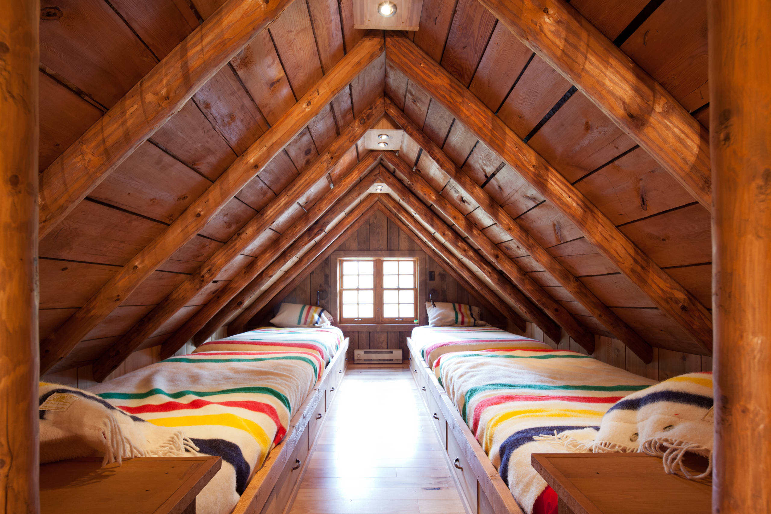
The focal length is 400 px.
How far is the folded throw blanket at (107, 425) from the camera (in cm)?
100.4
